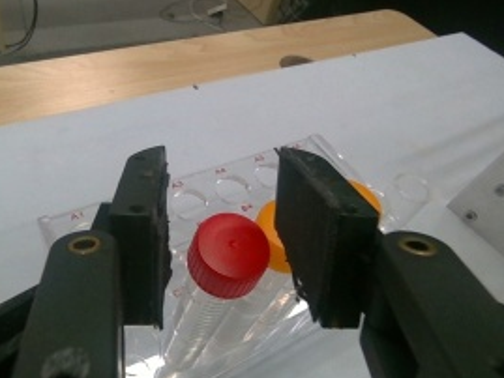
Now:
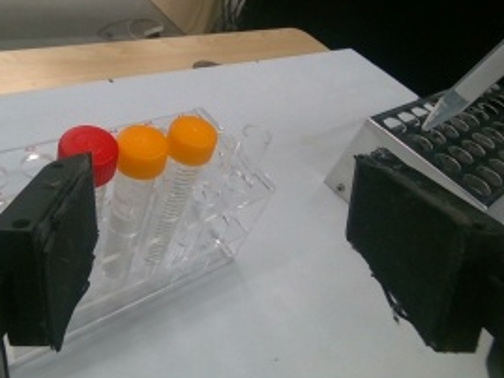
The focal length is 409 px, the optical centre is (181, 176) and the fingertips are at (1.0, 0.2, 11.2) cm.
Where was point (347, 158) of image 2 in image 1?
[483, 182]
